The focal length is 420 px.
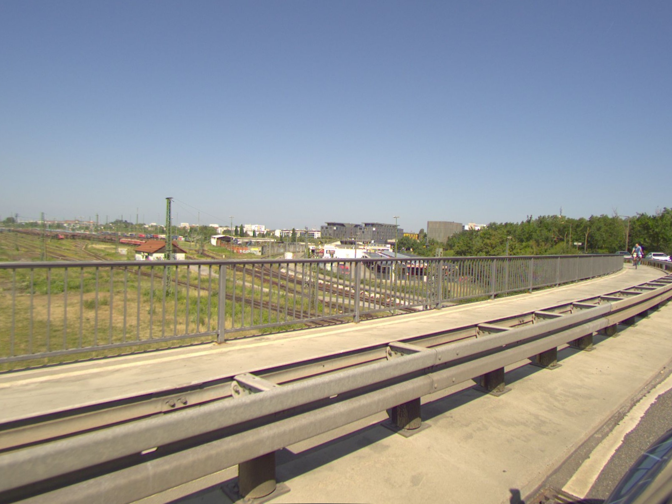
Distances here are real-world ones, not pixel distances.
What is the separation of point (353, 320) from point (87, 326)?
94.6 feet

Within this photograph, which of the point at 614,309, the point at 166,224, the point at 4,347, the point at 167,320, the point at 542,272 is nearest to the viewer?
the point at 614,309

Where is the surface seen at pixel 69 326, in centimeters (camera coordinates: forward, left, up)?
(4069, 2652, -711)

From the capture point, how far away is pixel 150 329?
40820 millimetres

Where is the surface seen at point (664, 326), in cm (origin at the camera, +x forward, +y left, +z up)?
(769, -587, -128)

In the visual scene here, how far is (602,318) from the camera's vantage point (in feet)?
17.6

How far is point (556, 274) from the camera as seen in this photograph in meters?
13.0

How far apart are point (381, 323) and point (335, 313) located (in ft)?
22.8

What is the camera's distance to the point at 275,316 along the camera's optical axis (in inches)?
1779

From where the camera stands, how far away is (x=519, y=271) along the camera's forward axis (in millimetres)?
10939

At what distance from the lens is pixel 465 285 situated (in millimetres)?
8879

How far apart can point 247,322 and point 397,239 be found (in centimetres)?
2189

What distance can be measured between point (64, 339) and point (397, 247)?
3746 centimetres

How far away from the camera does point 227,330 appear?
41143mm

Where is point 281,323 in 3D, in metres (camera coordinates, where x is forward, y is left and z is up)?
(42.51, 5.60, -6.99)

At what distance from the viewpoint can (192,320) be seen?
44604 mm

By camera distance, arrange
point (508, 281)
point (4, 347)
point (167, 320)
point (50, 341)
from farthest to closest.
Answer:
point (167, 320)
point (50, 341)
point (4, 347)
point (508, 281)

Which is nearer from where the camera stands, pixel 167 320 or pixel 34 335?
pixel 34 335

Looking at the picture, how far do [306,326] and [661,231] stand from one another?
6077 centimetres

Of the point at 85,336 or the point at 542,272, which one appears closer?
the point at 542,272

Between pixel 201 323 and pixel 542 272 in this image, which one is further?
pixel 201 323

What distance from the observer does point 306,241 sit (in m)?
77.5

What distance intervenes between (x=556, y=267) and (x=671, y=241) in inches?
2833
